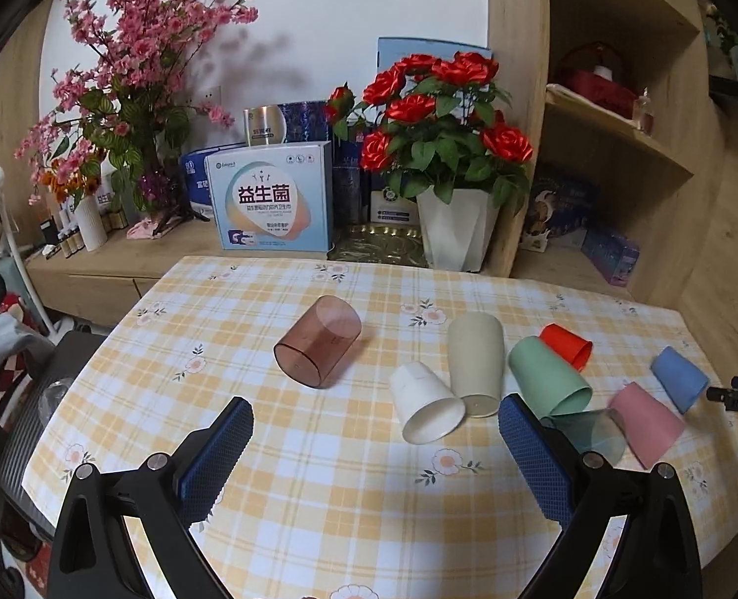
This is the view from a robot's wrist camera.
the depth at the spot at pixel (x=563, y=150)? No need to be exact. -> Roughly 66 cm
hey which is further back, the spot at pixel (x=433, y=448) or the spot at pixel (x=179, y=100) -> The spot at pixel (x=179, y=100)
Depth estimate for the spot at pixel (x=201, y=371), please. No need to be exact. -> Roughly 35 cm
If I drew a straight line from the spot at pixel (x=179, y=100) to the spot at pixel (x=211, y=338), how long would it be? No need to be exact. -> Roughly 89 cm
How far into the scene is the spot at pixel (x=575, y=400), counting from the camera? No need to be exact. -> Roughly 27 cm
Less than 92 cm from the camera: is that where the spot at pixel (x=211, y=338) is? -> Yes
